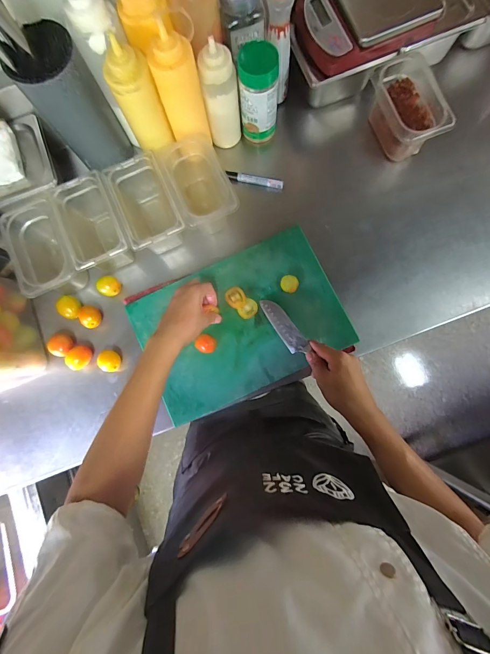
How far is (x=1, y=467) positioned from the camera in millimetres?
596

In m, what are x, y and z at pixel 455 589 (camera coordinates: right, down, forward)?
(0.158, 0.196, 0.228)

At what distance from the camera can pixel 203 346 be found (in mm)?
586

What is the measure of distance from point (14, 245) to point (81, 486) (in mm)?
450

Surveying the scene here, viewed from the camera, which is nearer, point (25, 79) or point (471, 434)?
point (25, 79)

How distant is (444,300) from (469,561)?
0.481 m

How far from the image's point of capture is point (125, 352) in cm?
62.0

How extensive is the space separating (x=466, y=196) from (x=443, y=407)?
1.118 metres

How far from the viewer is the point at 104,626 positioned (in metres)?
0.223

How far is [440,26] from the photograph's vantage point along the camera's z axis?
1.904ft

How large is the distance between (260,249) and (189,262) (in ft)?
0.543

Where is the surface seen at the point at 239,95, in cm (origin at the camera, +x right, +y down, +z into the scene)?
(-1.1, -43.1, 56.7)

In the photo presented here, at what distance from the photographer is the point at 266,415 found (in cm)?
65.1

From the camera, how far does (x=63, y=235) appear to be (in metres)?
0.554

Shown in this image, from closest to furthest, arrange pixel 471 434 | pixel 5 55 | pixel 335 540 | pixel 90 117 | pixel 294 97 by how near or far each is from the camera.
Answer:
1. pixel 335 540
2. pixel 5 55
3. pixel 90 117
4. pixel 294 97
5. pixel 471 434

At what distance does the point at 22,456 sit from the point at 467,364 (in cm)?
172.6

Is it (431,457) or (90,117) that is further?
(431,457)

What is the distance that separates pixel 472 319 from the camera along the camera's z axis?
1467 millimetres

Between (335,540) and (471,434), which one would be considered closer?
(335,540)

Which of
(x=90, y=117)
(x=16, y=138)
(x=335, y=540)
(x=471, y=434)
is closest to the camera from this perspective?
(x=335, y=540)

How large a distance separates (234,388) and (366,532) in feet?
1.158

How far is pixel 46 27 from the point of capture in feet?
1.513

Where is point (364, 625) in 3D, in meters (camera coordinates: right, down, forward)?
(0.074, 0.183, 0.187)
